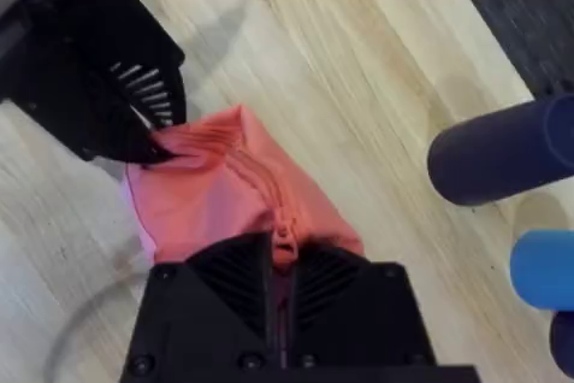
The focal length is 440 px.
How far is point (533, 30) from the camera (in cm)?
147.1
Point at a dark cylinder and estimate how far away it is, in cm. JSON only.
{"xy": [522, 147], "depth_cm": 30.3}
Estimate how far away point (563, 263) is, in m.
0.35
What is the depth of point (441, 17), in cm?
41.7
